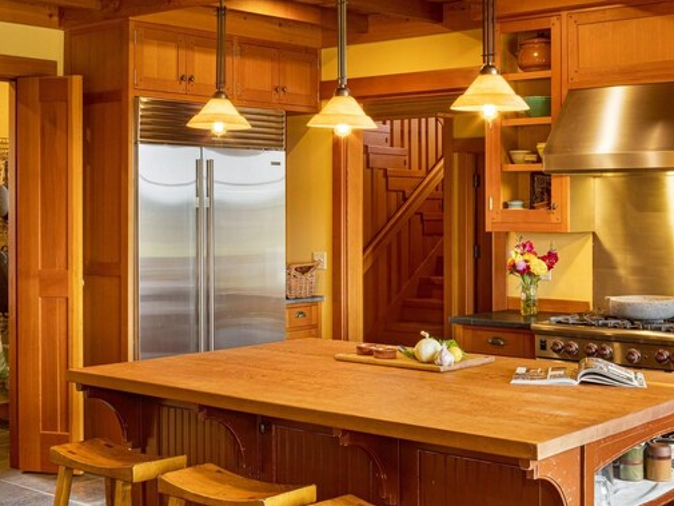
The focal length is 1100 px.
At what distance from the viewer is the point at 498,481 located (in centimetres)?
329

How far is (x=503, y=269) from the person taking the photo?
6.46m

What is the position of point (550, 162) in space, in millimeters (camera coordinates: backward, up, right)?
(-5609, 465, 1095)

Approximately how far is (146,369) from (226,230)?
2.44 metres

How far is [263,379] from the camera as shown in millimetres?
3882

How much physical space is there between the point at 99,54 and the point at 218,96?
2.49m

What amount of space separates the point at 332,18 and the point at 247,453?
368cm

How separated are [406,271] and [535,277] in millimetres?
4003

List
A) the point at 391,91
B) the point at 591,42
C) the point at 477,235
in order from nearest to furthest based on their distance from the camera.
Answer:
the point at 591,42, the point at 391,91, the point at 477,235

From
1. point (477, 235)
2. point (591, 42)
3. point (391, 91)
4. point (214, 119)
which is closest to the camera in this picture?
point (214, 119)

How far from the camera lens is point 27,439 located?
636 cm

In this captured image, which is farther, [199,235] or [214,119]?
[199,235]

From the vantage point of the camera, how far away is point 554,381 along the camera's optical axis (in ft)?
12.1

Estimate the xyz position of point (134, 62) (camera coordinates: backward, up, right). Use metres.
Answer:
(-6.15, 1.07, -1.14)

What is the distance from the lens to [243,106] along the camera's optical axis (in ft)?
22.1

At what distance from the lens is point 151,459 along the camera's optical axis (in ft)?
12.6

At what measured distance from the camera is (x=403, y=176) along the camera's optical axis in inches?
401

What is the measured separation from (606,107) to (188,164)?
2.38 metres

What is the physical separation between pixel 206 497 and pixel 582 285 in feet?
11.2

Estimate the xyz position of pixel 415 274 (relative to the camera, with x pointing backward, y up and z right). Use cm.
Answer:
(-1009, -20, 73)

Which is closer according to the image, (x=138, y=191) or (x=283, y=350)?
(x=283, y=350)

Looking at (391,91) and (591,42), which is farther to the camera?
(391,91)

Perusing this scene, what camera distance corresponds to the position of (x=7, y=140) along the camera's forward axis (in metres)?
8.34
